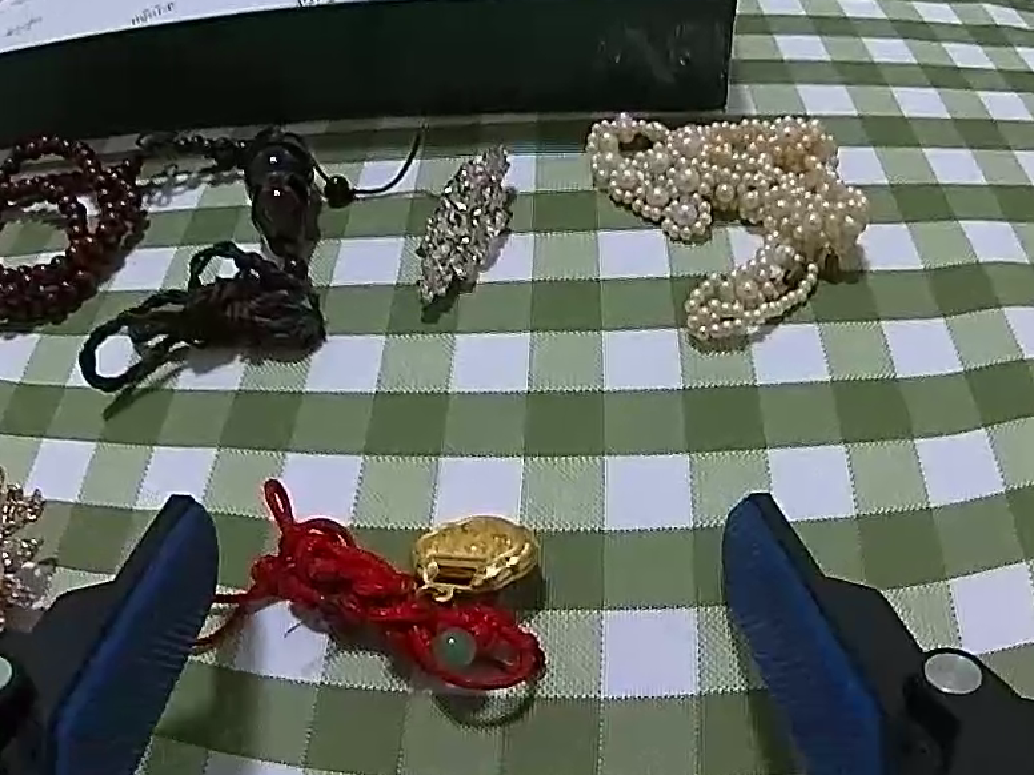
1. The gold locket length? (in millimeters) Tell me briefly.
Around 20 mm long.
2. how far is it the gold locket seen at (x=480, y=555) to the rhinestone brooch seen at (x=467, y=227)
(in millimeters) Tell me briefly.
The distance is about 77 mm.
